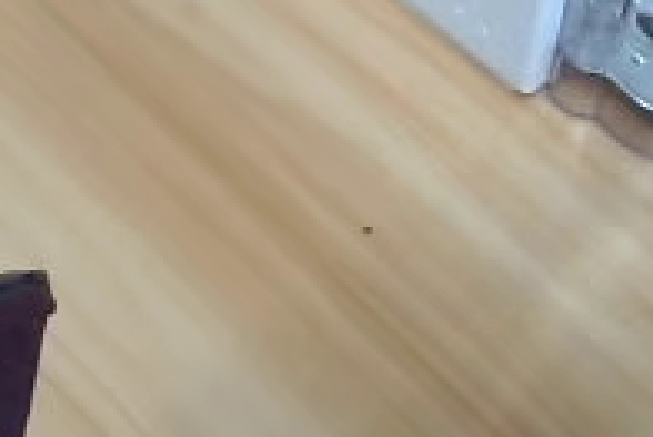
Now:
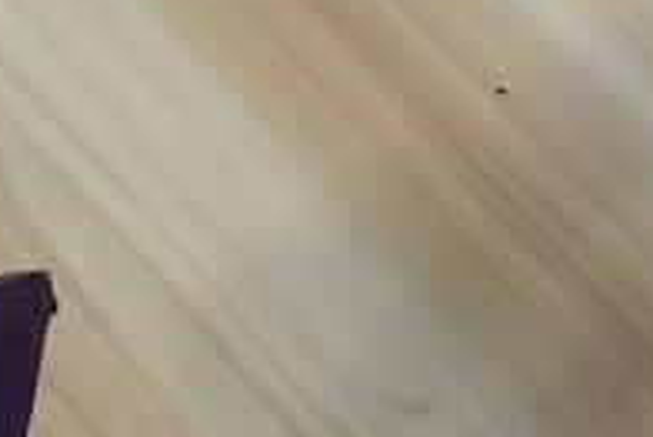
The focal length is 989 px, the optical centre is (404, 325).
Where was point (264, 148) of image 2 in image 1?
[163, 282]
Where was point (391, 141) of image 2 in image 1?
[274, 273]
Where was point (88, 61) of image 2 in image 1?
[5, 212]
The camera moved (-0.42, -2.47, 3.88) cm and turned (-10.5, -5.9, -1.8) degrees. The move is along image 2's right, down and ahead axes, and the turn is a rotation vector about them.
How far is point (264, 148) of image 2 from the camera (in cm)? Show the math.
Same point in image 1: (163, 282)
Lens distortion: small
Without the rotation = (163, 282) rotated by (10.5, 5.9, 1.8) degrees = (268, 93)
Shift in y = 93 - 148 = -55 px
Pixels from centre = 93 - 325 = -232 px
Depth = (focal length · move down - pixels from centre · move ahead) / shift = (989 · (-2.47) - (-232) · 3.88) / (-55) = (-2442.83 - (-900.16)) / (-55) = -1542.67 / (-55) = 28.0 cm
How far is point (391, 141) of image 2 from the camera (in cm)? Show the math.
Same point in image 1: (274, 273)
Lens distortion: small
Without the rotation = (274, 273) rotated by (10.5, 5.9, 1.8) degrees = (379, 86)
Shift in y = 86 - 141 = -55 px
Pixels from centre = 86 - 325 = -239 px
Depth = (focal length · move down - pixels from centre · move ahead) / shift = (989 · (-2.47) - (-239) · 3.88) / (-55) = (-2442.83 - (-927.32)) / (-55) = -1515.51 / (-55) = 27.6 cm
